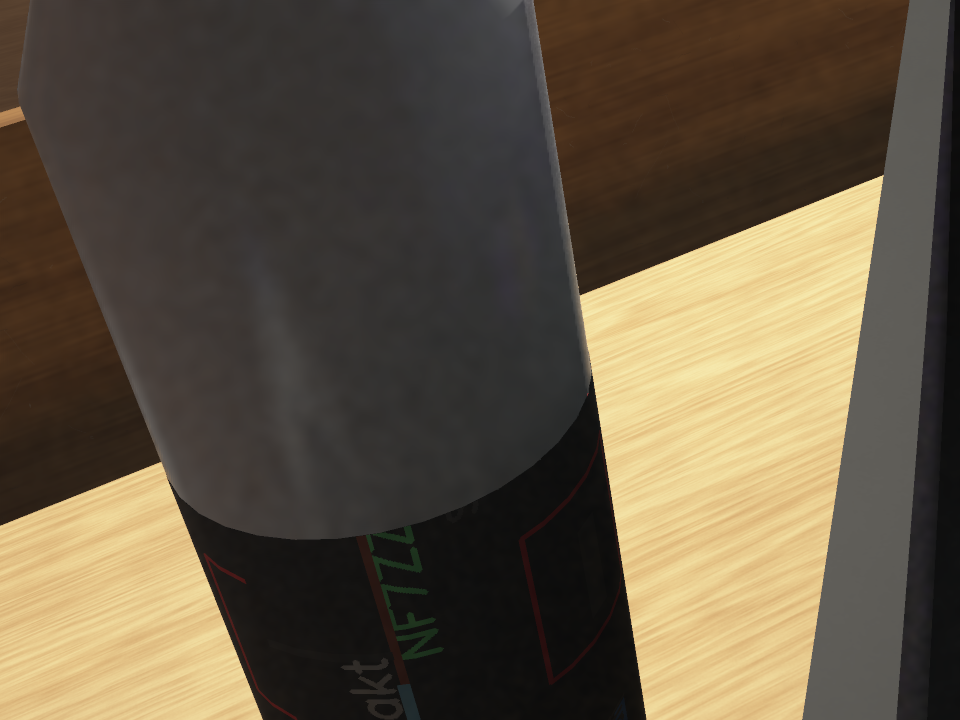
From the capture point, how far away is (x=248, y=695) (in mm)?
406

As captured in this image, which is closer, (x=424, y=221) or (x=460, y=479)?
(x=424, y=221)

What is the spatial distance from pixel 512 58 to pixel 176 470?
0.096 metres

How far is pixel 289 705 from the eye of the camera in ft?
0.826

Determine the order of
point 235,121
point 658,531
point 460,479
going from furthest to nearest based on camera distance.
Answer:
point 658,531 > point 460,479 > point 235,121

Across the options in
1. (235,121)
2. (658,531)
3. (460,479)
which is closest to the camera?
(235,121)

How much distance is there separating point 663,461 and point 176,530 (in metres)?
0.190

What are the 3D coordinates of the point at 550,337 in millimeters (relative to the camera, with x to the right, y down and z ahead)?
(12, -4, 221)

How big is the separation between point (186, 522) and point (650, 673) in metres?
0.189

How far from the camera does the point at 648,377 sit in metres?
0.517

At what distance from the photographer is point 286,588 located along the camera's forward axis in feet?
0.747

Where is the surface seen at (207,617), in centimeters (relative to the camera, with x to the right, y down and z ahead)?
(-9.6, 9.1, 44.1)

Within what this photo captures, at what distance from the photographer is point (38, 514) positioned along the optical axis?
0.513 m

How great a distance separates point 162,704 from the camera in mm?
410

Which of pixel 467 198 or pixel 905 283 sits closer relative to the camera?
pixel 467 198

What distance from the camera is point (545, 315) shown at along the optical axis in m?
0.218

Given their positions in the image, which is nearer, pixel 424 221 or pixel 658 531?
pixel 424 221

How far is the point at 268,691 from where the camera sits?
255 millimetres

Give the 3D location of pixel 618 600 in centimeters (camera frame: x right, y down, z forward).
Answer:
(3.0, 5.1, 26.7)

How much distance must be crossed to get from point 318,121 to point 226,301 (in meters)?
0.033

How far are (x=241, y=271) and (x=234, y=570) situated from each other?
7.0 centimetres

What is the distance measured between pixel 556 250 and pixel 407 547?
0.191 feet

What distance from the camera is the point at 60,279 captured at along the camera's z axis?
538 millimetres
